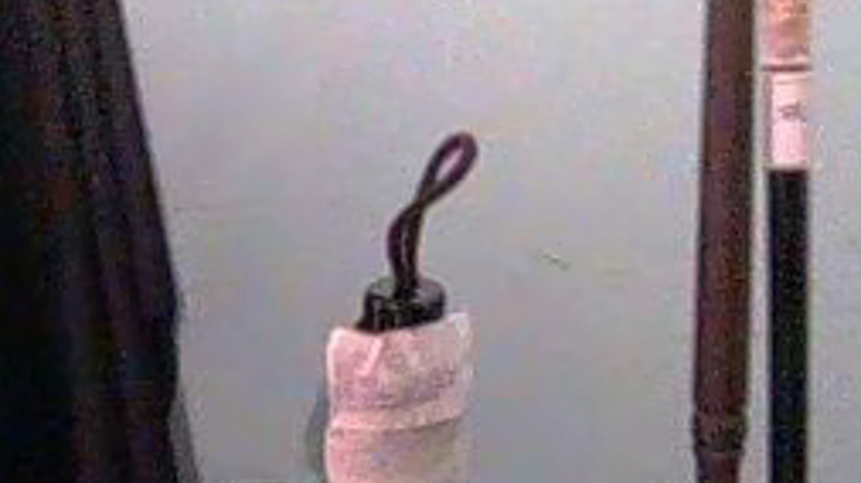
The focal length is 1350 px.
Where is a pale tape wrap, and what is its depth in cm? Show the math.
Pixel: (403, 379)
Edge pixels: (328, 464), (461, 464)
Apparent size = 461 - 328 = 133 px
Actual size ≈ 1.2 cm
Depth = focal length × actual size / apparent size = 1350 × 1.2 / 133 = 12.2 cm
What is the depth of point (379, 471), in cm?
12.2
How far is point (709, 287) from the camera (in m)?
0.307
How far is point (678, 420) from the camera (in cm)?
57.5
